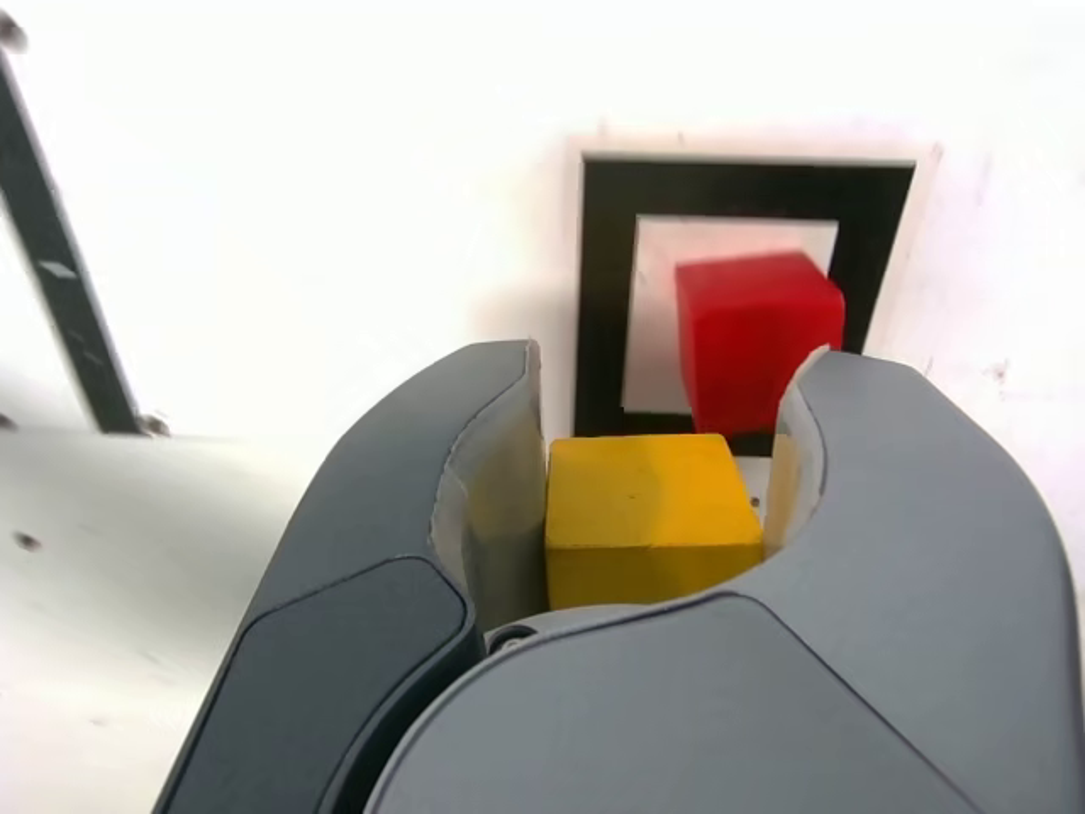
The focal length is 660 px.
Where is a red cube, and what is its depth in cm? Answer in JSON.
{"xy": [755, 314], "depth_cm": 17.6}
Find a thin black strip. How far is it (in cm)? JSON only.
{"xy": [46, 241], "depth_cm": 21.8}
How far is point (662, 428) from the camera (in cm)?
24.3
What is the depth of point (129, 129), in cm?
19.8
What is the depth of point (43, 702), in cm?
35.3
